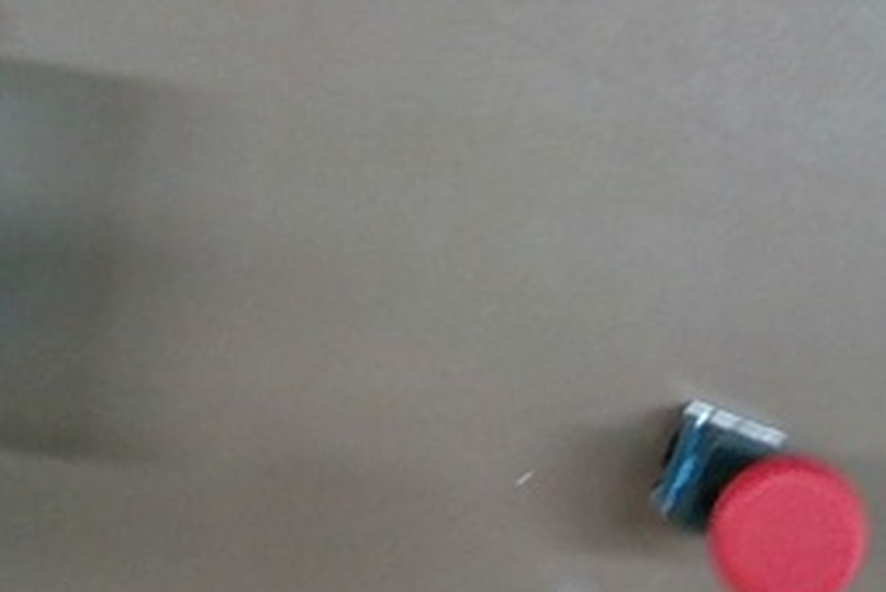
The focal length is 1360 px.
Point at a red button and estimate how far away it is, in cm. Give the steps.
Location: (789, 530)
Opposite edges: (709, 534), (866, 534)
Size in the image = 866 − 709 = 157 px
Real size ≈ 4.1 cm
Distance = focal length × real size / size in the image = 1360 × 4.1 / 157 = 35.5 cm
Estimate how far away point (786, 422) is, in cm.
40.7
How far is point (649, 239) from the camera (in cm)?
39.9
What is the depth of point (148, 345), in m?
0.39
